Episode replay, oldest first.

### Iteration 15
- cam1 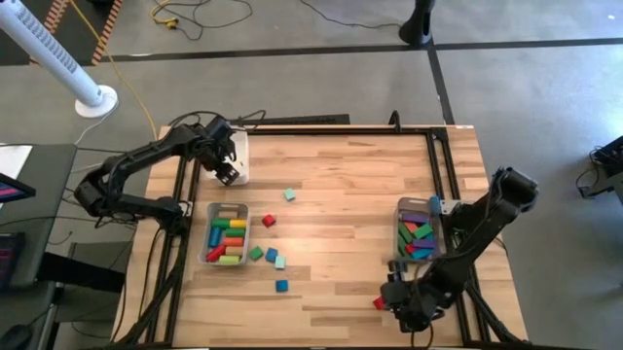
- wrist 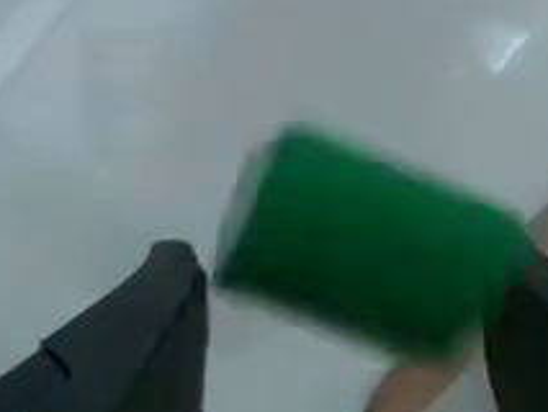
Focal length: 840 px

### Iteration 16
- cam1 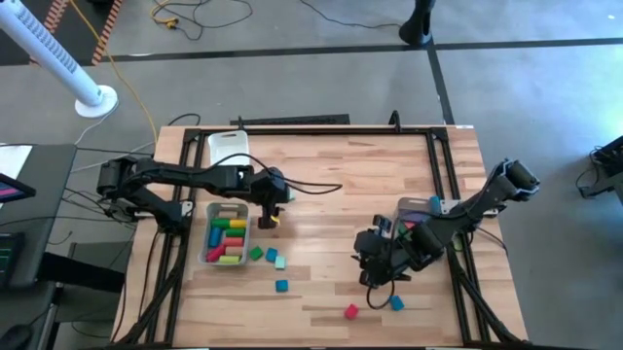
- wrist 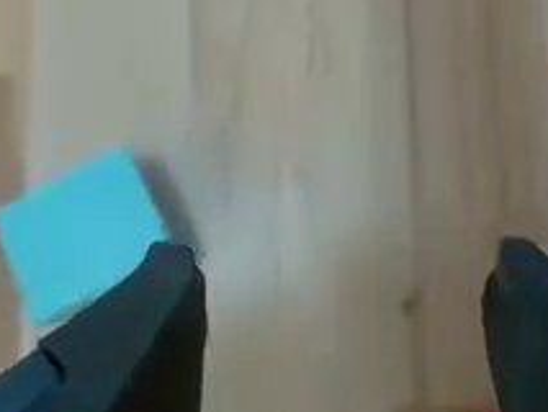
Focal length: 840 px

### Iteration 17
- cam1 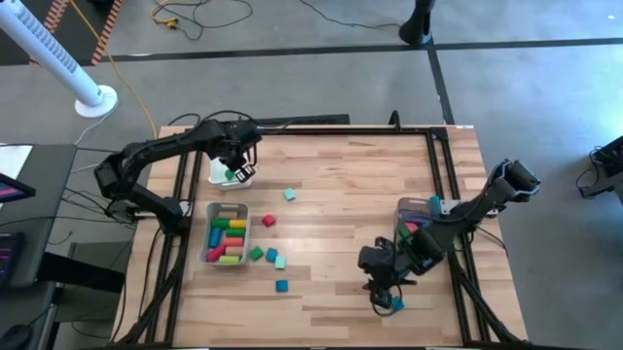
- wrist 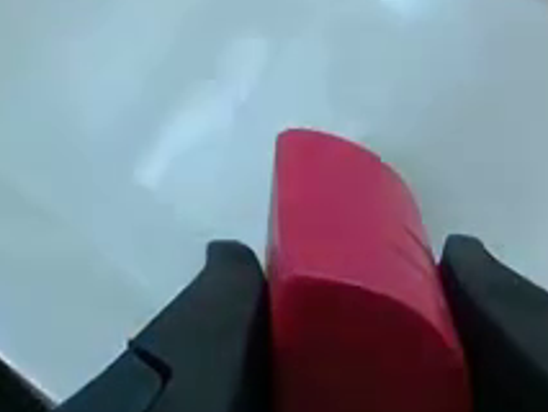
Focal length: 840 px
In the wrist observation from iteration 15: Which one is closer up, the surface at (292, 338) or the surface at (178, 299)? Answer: the surface at (178, 299)
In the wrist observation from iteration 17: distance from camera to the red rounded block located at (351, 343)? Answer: 81 millimeters
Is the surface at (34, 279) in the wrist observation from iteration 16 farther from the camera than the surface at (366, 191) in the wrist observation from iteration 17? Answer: yes
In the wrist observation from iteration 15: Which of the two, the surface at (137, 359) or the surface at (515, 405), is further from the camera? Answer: the surface at (515, 405)
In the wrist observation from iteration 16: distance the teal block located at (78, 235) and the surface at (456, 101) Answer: 95 millimeters
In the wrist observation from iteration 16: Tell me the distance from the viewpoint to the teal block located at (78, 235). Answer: 194 millimeters
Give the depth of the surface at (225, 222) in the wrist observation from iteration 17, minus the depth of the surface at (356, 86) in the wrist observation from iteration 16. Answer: 34 millimeters
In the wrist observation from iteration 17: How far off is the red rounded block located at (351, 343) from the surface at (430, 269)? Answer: 18 millimeters
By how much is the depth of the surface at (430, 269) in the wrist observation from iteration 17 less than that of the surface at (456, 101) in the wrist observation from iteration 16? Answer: 106 millimeters
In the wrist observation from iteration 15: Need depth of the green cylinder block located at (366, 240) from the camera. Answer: 89 millimeters
